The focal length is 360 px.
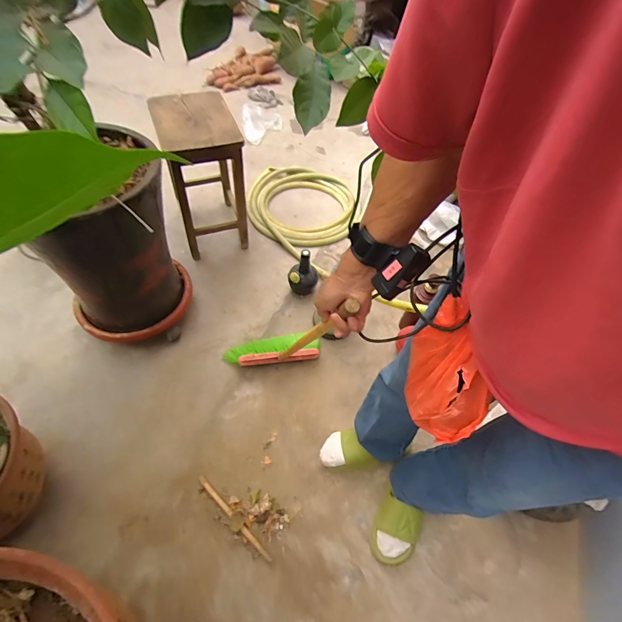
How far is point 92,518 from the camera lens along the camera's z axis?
853mm

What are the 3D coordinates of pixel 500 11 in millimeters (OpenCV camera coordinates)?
(90, -143, 170)

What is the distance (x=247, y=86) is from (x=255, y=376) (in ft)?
6.299

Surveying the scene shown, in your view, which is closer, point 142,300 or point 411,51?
point 411,51

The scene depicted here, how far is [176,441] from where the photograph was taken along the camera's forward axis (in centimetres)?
97.7

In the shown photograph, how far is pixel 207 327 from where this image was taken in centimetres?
119.7

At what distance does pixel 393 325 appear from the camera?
1249 mm

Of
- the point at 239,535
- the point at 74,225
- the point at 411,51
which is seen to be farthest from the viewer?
the point at 239,535

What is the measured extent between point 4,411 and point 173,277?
0.500 m

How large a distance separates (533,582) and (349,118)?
3.471 ft

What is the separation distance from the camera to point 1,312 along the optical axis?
4.029ft

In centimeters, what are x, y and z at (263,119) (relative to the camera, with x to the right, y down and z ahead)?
(-25.7, -103.3, 193.1)

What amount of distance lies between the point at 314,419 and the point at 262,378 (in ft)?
0.628

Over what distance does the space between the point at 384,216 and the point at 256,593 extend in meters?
0.844

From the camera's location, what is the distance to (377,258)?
0.445 meters

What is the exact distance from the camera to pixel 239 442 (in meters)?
0.987

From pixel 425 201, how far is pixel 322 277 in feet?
2.957

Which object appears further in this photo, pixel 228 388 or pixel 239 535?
pixel 228 388

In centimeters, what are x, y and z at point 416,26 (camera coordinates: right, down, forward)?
(5.9, -16.0, 20.0)

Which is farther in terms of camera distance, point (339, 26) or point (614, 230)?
point (339, 26)

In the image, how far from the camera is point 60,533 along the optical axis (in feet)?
2.711

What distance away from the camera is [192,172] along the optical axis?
4.418 feet

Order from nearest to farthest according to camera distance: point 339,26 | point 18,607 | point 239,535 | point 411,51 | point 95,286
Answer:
point 411,51 < point 339,26 < point 18,607 < point 239,535 < point 95,286
